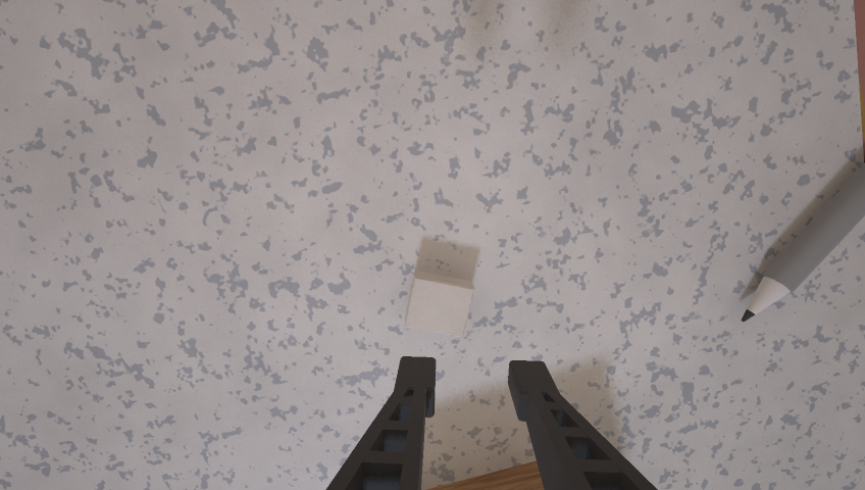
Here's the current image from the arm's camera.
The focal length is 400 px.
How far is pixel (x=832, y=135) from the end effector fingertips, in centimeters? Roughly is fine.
I estimate 20 centimeters.
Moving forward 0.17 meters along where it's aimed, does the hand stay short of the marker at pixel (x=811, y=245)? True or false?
false
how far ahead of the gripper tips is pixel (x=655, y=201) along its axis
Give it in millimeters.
Roughly 81 millimeters.
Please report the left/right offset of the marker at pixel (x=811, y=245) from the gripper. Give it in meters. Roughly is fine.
Looks like 0.15 meters right.
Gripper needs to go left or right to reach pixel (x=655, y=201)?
Pixel (x=655, y=201)? right.
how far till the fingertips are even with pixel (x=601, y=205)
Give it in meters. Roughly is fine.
About 0.08 meters.
